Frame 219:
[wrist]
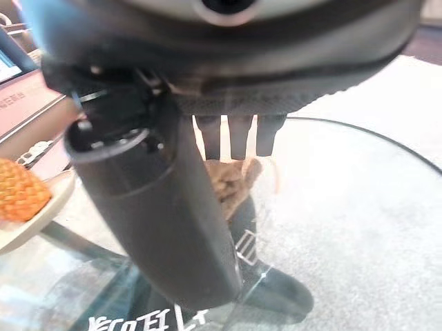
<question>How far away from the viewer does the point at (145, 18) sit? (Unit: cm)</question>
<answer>Depth: 4.2 cm.</answer>
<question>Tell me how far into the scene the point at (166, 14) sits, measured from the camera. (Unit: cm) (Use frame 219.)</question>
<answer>It's roughly 4.2 cm from the lens.</answer>
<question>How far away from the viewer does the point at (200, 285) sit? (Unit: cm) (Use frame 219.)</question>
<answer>It's about 8.1 cm away.</answer>
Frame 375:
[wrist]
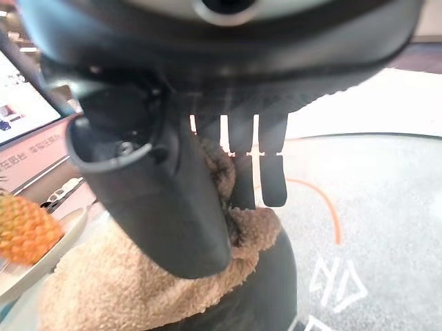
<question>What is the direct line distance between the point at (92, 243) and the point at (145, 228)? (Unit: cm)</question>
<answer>7.1 cm or so.</answer>
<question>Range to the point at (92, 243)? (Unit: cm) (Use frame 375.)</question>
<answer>Roughly 11.9 cm from the viewpoint.</answer>
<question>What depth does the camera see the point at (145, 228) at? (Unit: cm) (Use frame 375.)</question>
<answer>The camera is 7.1 cm from the point at (145, 228).</answer>
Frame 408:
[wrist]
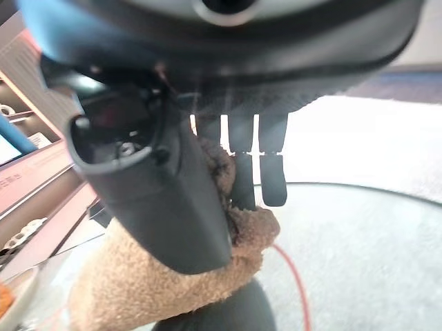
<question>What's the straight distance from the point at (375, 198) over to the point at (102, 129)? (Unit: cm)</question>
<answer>It's about 62.4 cm.</answer>
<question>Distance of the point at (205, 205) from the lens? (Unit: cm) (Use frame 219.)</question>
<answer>7.3 cm, roughly.</answer>
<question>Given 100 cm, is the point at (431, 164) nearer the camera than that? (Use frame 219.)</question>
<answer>Yes.</answer>
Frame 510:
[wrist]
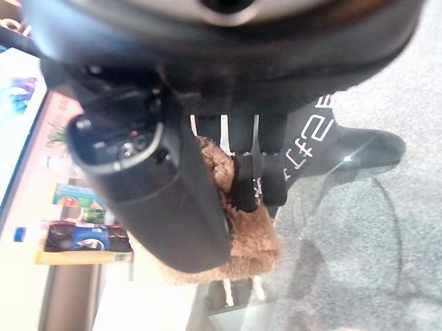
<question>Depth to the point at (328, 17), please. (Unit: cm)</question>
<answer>4.2 cm or so.</answer>
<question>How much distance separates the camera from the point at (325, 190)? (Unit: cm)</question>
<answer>52.4 cm.</answer>
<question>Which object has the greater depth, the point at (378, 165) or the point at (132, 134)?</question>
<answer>That's the point at (378, 165).</answer>
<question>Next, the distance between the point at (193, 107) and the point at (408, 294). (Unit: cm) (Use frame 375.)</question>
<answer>Roughly 15.2 cm.</answer>
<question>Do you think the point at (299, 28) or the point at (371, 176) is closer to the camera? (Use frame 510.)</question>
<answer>The point at (299, 28) is nearer.</answer>
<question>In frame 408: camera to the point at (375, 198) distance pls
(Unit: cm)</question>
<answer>Its depth is about 51.5 cm.</answer>
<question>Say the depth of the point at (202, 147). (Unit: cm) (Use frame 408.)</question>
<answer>Maybe 9.8 cm.</answer>
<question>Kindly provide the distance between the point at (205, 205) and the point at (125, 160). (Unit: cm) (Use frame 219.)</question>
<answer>~3.1 cm</answer>
